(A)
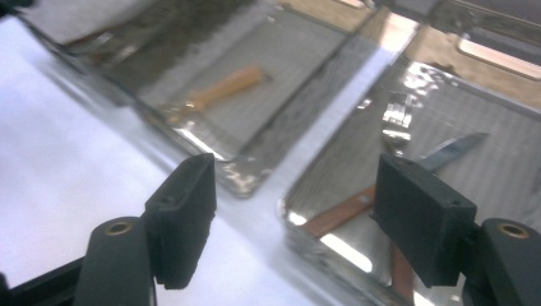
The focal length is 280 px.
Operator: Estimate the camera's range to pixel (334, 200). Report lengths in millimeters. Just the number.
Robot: 243
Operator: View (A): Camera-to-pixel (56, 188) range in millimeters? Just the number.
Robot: 266
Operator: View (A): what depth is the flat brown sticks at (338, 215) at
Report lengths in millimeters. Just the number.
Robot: 229
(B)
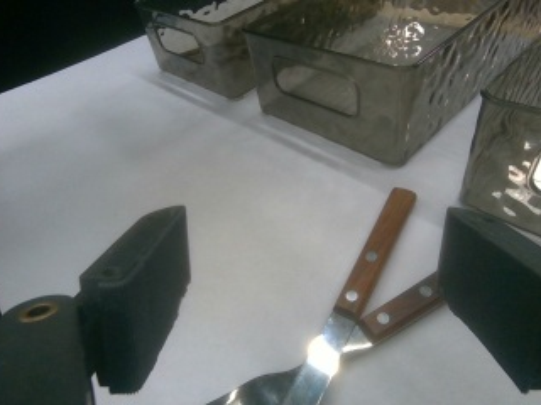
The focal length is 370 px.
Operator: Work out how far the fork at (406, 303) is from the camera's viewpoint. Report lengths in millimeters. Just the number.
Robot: 179
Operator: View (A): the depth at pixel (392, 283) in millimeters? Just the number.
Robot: 204
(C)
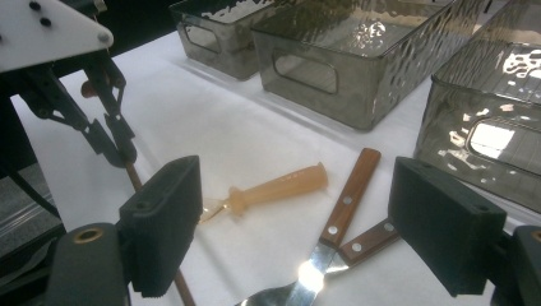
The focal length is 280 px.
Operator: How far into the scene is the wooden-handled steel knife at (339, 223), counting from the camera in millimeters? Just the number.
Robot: 189
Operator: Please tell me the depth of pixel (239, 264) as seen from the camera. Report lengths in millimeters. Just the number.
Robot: 190
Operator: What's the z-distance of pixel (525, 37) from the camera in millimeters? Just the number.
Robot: 337
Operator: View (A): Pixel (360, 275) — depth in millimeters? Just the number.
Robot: 153
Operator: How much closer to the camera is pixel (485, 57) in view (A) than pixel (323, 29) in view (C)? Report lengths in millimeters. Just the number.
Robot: 107
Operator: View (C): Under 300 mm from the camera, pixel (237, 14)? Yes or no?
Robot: No
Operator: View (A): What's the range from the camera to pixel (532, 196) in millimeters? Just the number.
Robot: 232
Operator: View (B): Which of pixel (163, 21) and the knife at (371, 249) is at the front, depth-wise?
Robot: knife at (371, 249)
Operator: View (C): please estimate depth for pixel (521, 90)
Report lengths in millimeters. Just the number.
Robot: 282
